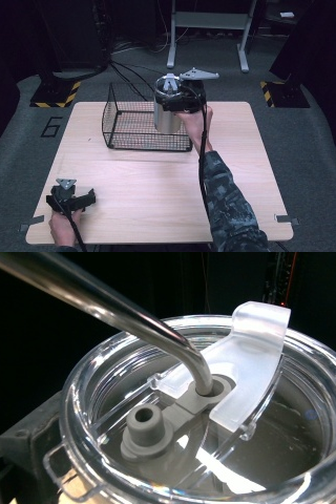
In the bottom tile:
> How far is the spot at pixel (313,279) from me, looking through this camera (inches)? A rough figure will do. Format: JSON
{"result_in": 59}
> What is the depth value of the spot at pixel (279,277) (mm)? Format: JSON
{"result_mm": 1720}
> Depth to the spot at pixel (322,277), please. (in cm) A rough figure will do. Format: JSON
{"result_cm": 144}
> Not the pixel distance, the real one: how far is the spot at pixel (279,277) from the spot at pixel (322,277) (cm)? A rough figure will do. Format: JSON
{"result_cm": 34}
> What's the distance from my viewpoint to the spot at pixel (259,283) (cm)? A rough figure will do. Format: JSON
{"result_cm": 139}
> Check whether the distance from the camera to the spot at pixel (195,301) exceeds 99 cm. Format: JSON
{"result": true}
